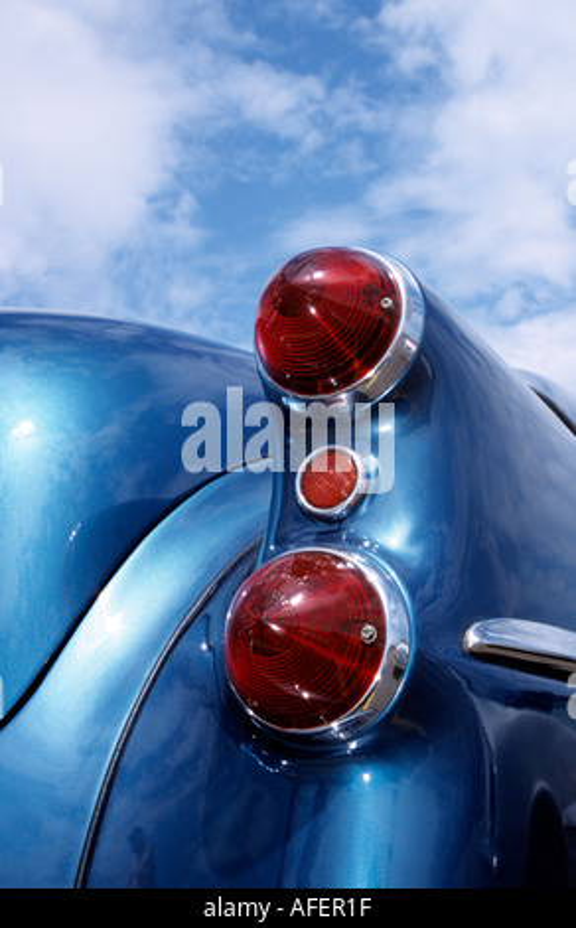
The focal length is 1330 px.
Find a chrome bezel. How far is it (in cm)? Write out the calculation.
Pixel: (385, 670)
Opposite edges: (330, 739), (387, 571)
Size in the image = sqrt((387 - 330)^2 + (739 - 571)^2) = 177 px
Real size: about 9.0 cm
Distance from the camera = focal length * real size / size in the image = 1330 * 9.0 / 177 = 67.6 cm
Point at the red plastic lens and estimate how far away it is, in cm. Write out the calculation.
Pixel: (306, 640)
Opposite edges: (279, 727), (332, 553)
Size in the image = sqrt((332 - 279)^2 + (727 - 553)^2) = 182 px
Real size: about 9.3 cm
Distance from the camera = focal length * real size / size in the image = 1330 * 9.3 / 182 = 68.0 cm
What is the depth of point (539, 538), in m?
0.770
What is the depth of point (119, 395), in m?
0.973
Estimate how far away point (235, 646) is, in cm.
70.3
